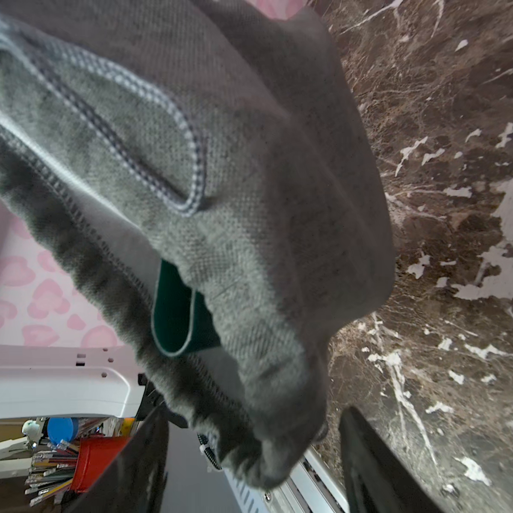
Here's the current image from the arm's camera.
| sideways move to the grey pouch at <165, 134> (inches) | left: 0.8 |
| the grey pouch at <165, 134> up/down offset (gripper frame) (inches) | up: 3.2 |
